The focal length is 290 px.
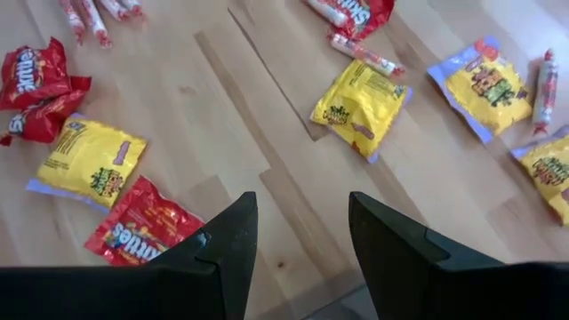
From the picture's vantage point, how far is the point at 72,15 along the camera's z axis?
0.922 feet

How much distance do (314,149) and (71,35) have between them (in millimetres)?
269

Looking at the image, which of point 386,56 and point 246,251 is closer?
point 246,251

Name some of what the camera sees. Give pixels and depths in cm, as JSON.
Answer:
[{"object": "yellow packet", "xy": [361, 106], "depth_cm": 24.3}, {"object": "red packet", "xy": [138, 221], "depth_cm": 23.8}]

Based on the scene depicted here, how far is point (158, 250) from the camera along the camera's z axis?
0.231 m

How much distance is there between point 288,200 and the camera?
247 millimetres

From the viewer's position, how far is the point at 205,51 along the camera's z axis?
281mm

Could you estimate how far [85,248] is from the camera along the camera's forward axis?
24.1 centimetres

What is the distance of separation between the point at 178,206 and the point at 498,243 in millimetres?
265

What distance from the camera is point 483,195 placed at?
24.3 cm

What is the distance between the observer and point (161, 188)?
0.252 metres

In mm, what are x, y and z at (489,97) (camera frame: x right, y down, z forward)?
(180, -54, 251)

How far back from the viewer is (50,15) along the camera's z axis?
0.965ft

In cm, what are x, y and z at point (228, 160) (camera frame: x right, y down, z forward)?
(-4.8, 0.1, 25.6)

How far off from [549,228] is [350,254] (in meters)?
0.165

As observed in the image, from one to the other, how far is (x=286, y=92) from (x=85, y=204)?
0.664 feet

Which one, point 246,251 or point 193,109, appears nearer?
point 246,251

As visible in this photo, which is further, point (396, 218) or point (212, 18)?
point (212, 18)
